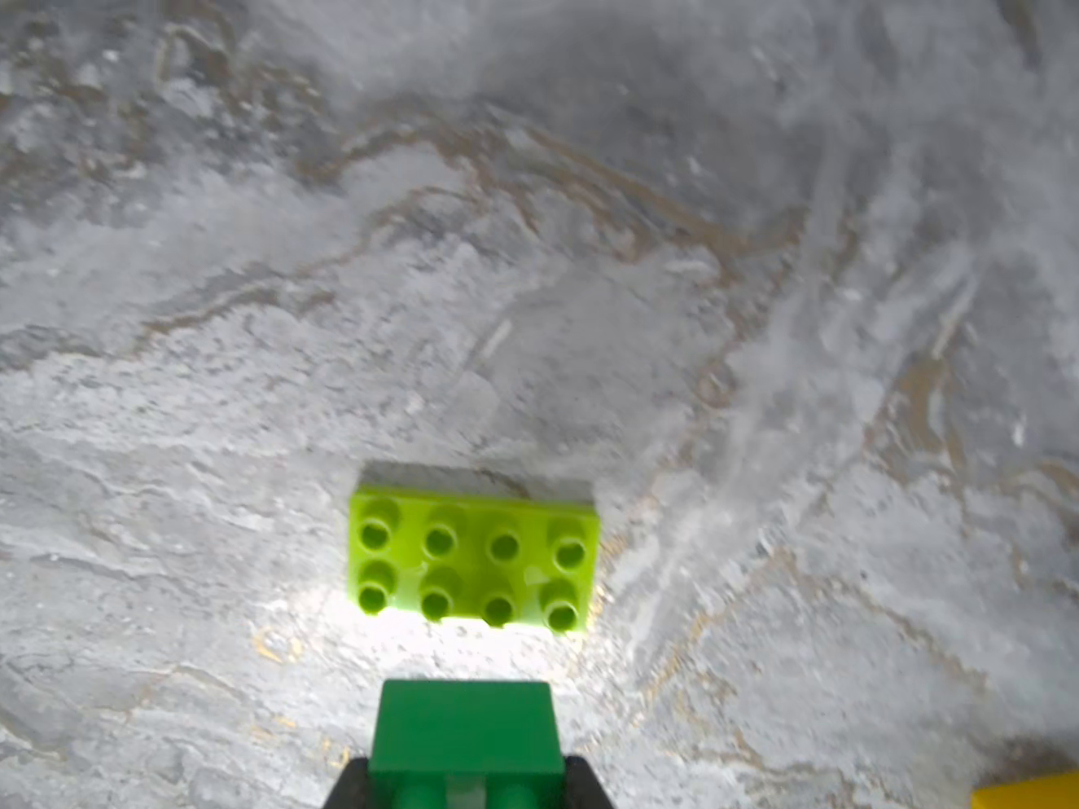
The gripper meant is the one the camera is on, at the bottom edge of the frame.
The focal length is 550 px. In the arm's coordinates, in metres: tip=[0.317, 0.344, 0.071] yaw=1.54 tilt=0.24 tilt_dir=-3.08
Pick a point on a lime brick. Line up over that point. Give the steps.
Lime brick: pixel (475, 556)
Spot straight below the gripper: (475, 791)
Error right in the image ~ -0.002 m
Error up in the image ~ 0.022 m
Image right, in the arm's axes = (cos(yaw), sin(yaw)) = (cos(1.54), sin(1.54)) = (0.031, 1.000)
Image up, in the arm's axes = (-sin(yaw), cos(yaw)) = (-1.000, 0.031)
Move = error right * image right + error up * image up = -0.002 * (0.031, 1.000) + 0.022 * (-1.000, 0.031) = (-0.022, -0.001) m
New position = tip + move = (0.317, 0.344) + (-0.022, -0.001) = (0.295, 0.343) m
Length of the move = sqrt((-0.022)**2 + (-0.001)**2) = 0.022 m
Already lined up (within 0.02 m)? 0.022 >= 0.02, so no
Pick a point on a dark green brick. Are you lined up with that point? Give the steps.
Dark green brick: pixel (467, 730)
Spot straight below the gripper: (475, 791)
Error right in the image ~ -0.001 m
Error up in the image ~ 0.013 m
Image right, in the arm's axes = (cos(yaw), sin(yaw)) = (cos(1.54), sin(1.54)) = (0.031, 1.000)
Image up, in the arm's axes = (-sin(yaw), cos(yaw)) = (-1.000, 0.031)
Move = error right * image right + error up * image up = -0.001 * (0.031, 1.000) + 0.013 * (-1.000, 0.031) = (-0.013, -0.001) m
New position = tip + move = (0.317, 0.344) + (-0.013, -0.001) = (0.304, 0.343) m
Length of the move = sqrt((-0.013)**2 + (-0.001)**2) = 0.013 m
Lined up (within 0.02 m)? 0.013 < 0.02, so yes
